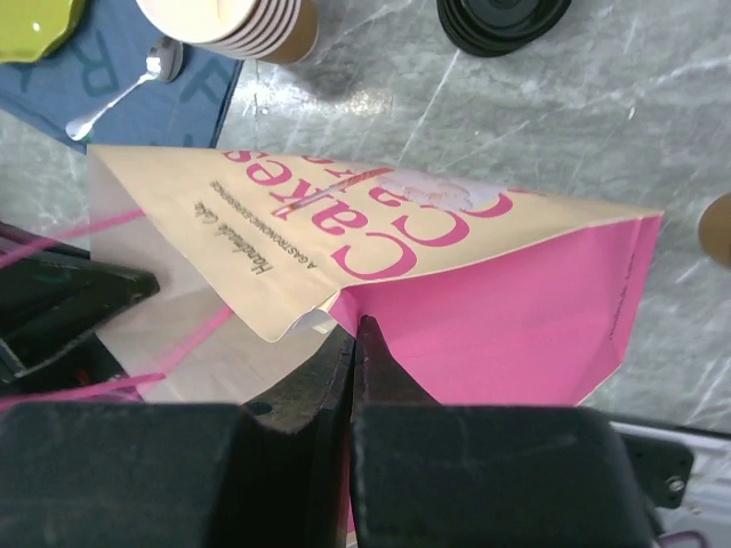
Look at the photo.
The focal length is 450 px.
Out of the surface at (618, 166) and the surface at (117, 321), which is closer in? -> surface at (117, 321)
What is the direct line distance between the surface at (47, 203) and the surface at (668, 41)? (Unit: mm) Digits only. -> 637
quick check: the surface at (47, 203) or the surface at (23, 320) closer to cam? -> surface at (23, 320)
Report the depth value at the surface at (668, 41). (Unit: mm) Digits only. -> 360
